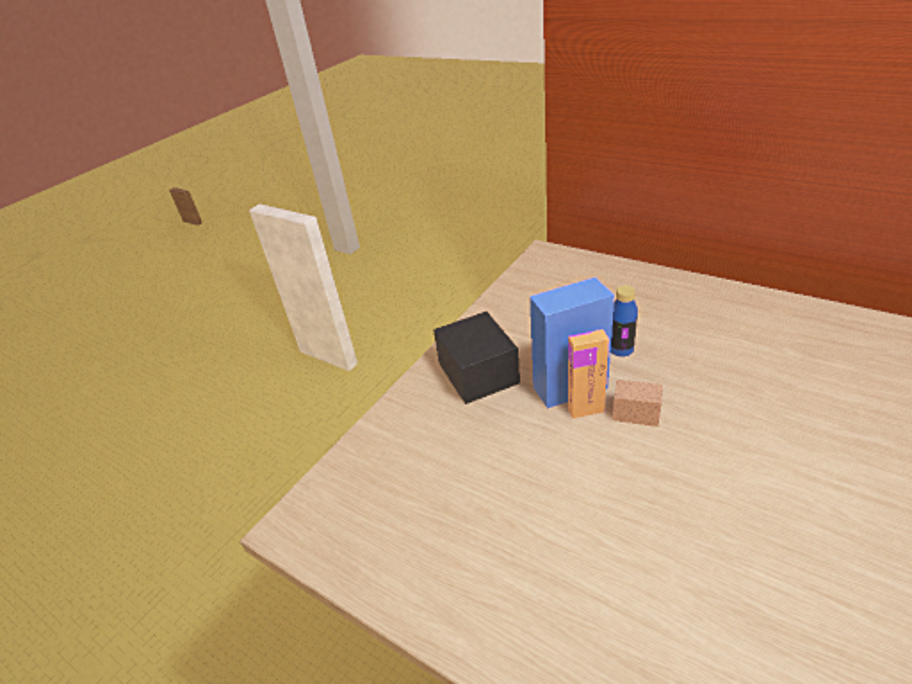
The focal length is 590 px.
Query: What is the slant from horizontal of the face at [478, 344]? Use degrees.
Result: 0
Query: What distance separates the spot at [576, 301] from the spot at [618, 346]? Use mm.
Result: 211
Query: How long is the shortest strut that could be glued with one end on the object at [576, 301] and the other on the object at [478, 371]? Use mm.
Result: 25
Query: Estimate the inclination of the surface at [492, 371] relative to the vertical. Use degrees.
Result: 0
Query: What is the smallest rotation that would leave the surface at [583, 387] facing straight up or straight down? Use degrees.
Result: 90
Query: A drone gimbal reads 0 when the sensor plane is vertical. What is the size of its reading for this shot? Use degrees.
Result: 39
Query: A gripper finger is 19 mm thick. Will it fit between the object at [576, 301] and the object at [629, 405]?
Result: yes
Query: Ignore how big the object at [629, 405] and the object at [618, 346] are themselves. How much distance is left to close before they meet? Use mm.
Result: 115
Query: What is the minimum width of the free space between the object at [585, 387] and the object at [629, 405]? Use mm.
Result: 14
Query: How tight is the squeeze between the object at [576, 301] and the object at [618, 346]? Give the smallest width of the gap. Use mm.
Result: 55
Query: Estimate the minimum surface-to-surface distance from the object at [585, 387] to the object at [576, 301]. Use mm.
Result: 13
